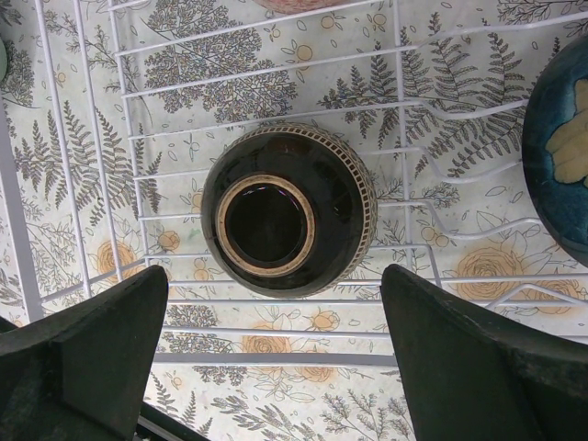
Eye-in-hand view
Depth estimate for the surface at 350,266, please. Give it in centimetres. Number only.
23.0

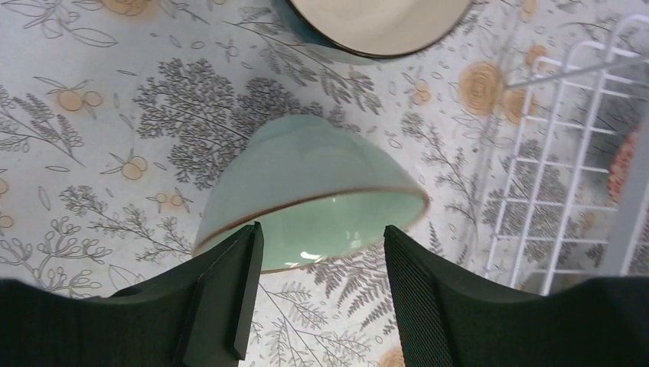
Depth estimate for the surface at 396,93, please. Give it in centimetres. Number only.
22.9

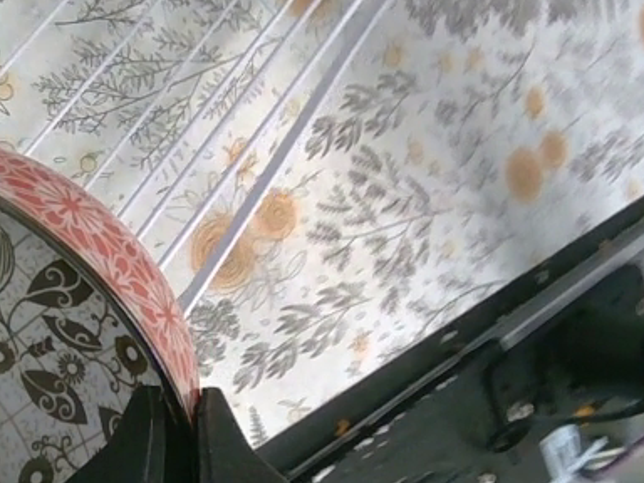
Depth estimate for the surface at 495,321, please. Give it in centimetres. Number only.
53.2

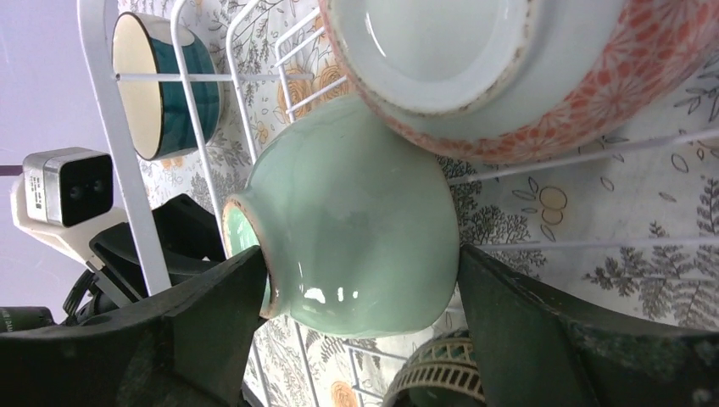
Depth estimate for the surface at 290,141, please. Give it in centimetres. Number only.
14.5

